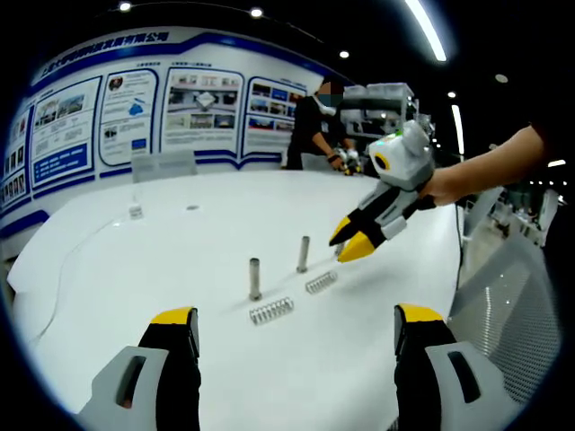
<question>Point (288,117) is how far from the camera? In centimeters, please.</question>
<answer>241.0 centimeters</answer>
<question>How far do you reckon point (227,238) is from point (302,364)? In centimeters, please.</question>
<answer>27.5 centimeters</answer>
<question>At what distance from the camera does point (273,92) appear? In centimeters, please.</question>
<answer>212.3 centimeters</answer>
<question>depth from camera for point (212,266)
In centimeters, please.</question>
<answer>27.1 centimeters</answer>
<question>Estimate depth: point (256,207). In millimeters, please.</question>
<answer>542 millimeters</answer>
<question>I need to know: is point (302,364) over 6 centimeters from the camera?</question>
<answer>yes</answer>
